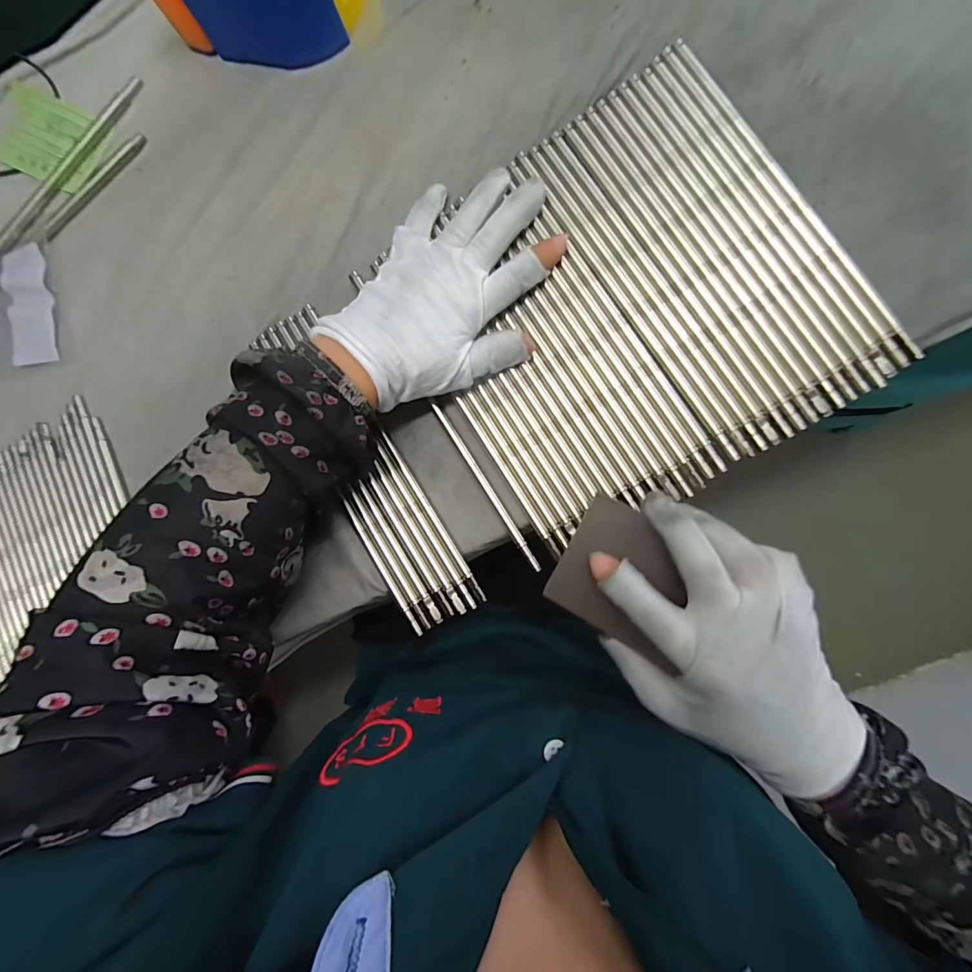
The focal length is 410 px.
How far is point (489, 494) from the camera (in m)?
0.268
